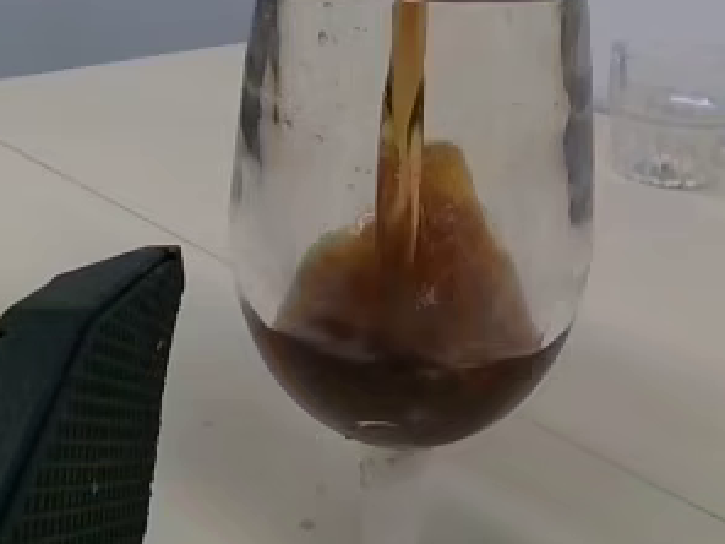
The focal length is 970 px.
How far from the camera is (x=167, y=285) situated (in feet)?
0.326

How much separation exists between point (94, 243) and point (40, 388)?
42.6 centimetres

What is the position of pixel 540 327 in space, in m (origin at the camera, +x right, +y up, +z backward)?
(0.034, -0.010, -0.188)

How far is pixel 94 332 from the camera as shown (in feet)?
0.245

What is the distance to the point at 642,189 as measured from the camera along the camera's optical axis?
0.590 m

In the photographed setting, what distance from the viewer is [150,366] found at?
0.303 ft

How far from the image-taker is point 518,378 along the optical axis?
0.189 m

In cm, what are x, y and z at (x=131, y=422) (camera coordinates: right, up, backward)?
(-2.0, -1.3, -8.5)

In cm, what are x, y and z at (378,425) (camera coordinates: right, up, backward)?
(0.3, -2.9, -18.9)

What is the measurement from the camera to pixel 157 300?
94mm

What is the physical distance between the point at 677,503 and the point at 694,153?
321 millimetres

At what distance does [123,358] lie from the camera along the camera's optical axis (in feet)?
0.267

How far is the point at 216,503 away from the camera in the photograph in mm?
309

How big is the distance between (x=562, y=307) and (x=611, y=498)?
0.154m

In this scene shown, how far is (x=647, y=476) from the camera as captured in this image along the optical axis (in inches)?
13.33
